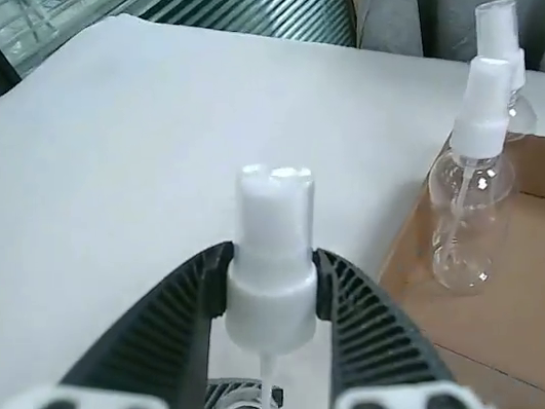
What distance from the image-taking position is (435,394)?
0.253 feet

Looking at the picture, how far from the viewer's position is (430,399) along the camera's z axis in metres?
0.076

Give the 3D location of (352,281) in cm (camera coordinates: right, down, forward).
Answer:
(2.0, 1.9, 11.7)

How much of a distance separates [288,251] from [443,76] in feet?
1.313

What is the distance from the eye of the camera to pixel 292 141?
440mm

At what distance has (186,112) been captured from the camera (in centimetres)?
51.5

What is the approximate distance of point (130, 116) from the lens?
0.532 m

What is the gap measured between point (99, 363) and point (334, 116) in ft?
1.300

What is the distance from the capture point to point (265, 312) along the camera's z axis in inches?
4.80

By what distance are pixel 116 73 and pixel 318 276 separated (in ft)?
1.867

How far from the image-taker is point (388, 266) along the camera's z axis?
10.43 inches

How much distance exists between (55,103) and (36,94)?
0.179ft

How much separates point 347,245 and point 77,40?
0.589 m

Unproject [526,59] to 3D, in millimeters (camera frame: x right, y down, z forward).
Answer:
(227, -130, 407)

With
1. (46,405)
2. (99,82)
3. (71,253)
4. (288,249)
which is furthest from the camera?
(99,82)

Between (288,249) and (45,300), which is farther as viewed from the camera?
(45,300)

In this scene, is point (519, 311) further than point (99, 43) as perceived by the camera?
No

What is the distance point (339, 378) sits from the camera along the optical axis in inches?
3.34

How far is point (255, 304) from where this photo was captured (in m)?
0.122

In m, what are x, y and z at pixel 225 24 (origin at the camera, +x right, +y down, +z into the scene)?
(-0.104, -0.398, 1.022)

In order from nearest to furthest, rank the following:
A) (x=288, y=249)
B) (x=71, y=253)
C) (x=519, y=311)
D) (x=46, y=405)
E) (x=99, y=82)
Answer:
(x=46, y=405) < (x=288, y=249) < (x=519, y=311) < (x=71, y=253) < (x=99, y=82)

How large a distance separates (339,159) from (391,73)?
0.137 metres
